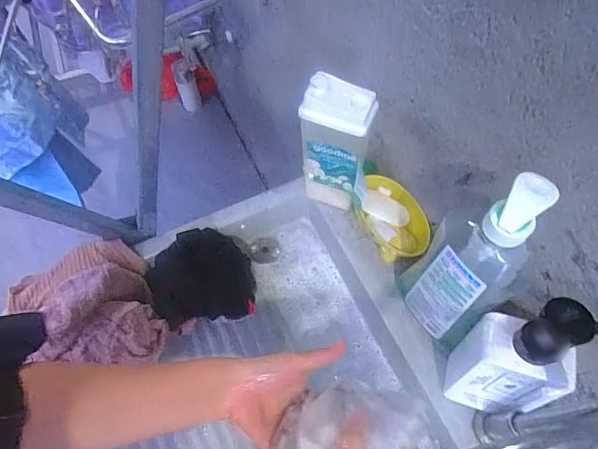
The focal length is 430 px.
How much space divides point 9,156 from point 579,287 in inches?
29.71

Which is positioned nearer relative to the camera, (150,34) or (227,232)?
(227,232)

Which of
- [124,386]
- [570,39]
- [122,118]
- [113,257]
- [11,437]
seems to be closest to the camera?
[570,39]

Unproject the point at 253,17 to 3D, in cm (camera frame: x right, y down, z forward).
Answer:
(-11.3, -51.4, 107.3)

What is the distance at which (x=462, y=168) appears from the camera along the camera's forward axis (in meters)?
0.448

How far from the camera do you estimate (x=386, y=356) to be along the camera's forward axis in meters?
0.587

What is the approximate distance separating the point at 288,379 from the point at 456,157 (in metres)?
0.285

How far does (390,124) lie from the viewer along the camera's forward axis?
0.559 m

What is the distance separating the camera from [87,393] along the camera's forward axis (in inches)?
13.93

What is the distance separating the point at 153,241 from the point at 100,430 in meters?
0.285

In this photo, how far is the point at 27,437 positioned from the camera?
0.320 m

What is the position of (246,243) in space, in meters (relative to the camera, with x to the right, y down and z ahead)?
(-0.082, 0.030, 0.671)

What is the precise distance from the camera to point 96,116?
6.120 ft

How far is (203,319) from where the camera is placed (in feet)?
1.939

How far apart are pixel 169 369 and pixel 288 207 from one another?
321 millimetres

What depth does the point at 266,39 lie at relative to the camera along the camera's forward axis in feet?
3.723

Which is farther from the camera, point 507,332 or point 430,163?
point 430,163

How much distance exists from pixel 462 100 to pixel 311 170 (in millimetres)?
212

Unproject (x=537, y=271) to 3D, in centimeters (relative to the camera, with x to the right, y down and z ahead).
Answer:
(22.0, 4.3, 39.6)

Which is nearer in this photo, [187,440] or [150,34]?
[187,440]

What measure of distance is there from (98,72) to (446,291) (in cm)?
183.0

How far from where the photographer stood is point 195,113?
5.969 ft

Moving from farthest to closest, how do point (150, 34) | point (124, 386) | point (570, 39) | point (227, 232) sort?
point (150, 34) → point (227, 232) → point (124, 386) → point (570, 39)
